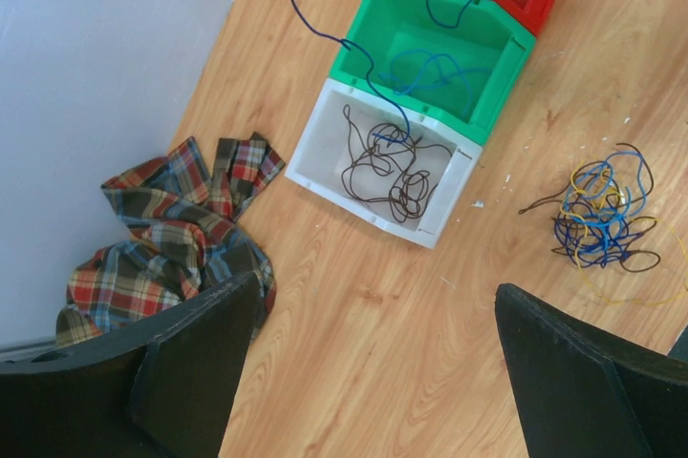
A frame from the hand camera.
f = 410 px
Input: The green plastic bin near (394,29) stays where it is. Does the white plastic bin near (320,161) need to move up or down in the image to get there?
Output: up
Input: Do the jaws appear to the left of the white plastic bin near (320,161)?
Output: nope
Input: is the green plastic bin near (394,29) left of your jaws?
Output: nope
